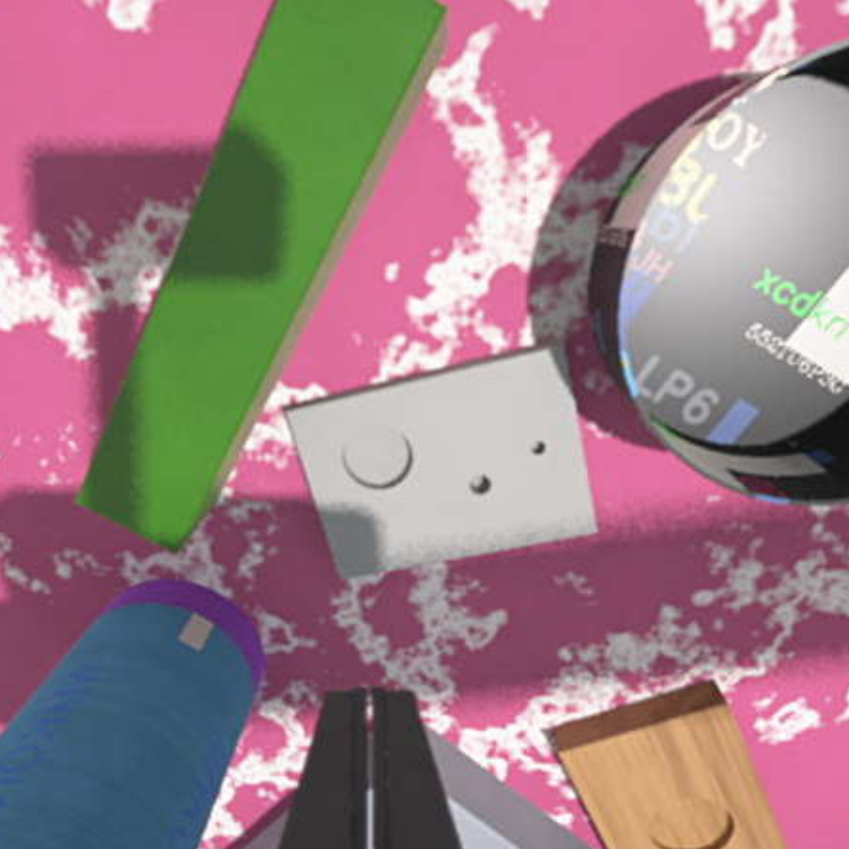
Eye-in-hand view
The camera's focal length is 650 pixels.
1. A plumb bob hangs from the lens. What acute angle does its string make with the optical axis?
18°
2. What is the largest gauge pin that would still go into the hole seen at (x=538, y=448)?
0.4 cm
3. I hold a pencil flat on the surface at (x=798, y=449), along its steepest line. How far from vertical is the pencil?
4°
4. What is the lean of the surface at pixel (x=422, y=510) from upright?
90°
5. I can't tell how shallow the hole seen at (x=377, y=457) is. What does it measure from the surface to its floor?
0.4 cm
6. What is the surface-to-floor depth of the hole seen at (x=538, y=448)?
0.4 cm
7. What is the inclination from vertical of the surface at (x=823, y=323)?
90°
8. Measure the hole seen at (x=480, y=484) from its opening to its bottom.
0.6 cm
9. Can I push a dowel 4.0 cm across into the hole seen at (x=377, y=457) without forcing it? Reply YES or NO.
NO
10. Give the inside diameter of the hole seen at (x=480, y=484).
0.6 cm
